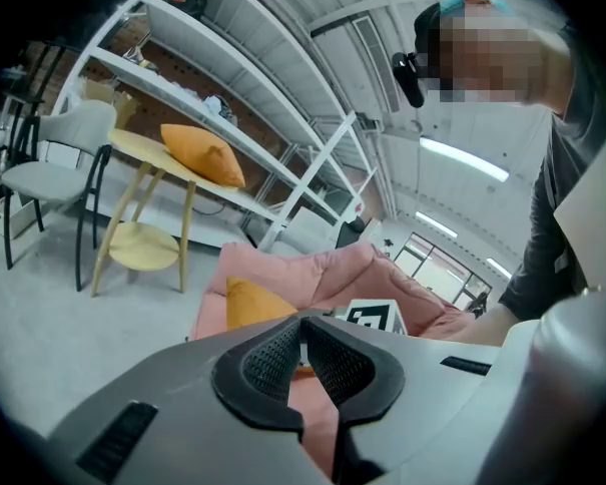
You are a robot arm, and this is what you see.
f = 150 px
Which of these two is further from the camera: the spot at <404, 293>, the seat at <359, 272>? Out of the spot at <404, 293> and the seat at <359, 272>, the one further from the camera is the seat at <359, 272>.
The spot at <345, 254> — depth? The estimated depth of the spot at <345, 254> from the camera is 70.0 cm.
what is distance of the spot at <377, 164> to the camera The z-distance from the camera to the spot at <377, 164> is 278.4 cm.
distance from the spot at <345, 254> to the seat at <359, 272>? The segment joining the spot at <345, 254> and the seat at <359, 272> has a length of 10.9 cm.
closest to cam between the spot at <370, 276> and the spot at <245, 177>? Between the spot at <245, 177> and the spot at <370, 276>, the nearer to the camera turns out to be the spot at <370, 276>.
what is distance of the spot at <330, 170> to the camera From the viewpoint of this photo, the spot at <330, 170> is 187.3 cm away.
